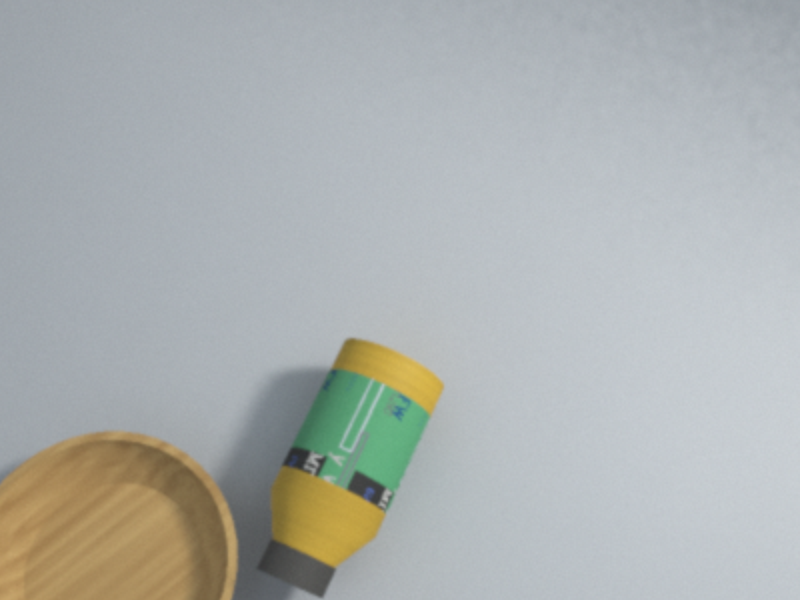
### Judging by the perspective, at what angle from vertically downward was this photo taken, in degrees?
21 deg.

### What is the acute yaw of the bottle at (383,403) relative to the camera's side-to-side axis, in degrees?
65 deg.

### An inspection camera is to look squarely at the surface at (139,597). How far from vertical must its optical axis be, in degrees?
0 deg.

